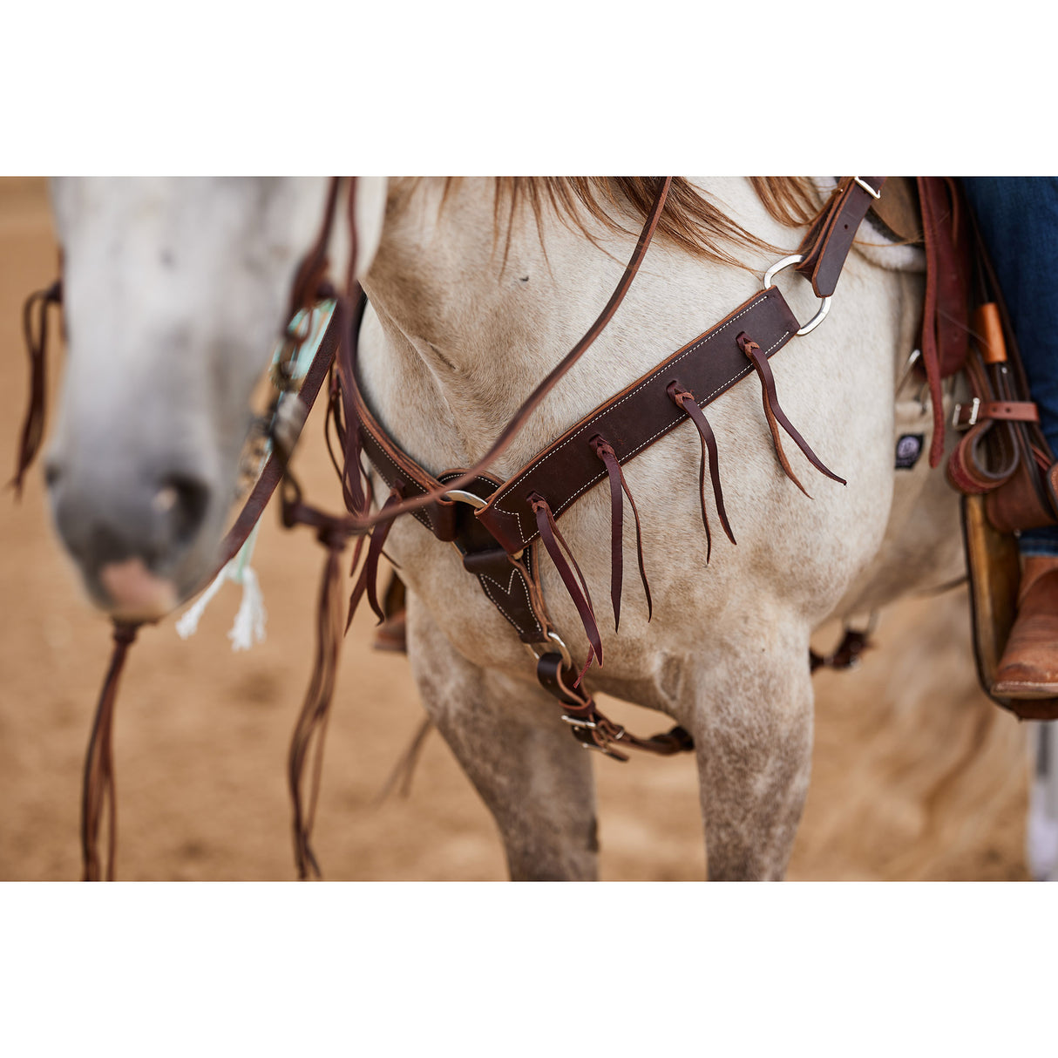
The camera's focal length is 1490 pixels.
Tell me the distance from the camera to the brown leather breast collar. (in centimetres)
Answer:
147 centimeters.
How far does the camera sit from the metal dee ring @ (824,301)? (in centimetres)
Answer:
154 centimeters.
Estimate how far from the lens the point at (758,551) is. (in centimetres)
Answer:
156 centimeters.
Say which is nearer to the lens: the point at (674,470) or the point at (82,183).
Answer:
The point at (82,183).
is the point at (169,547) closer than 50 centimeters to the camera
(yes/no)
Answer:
No.
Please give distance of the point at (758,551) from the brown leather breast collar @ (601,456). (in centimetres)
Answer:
22 centimeters.
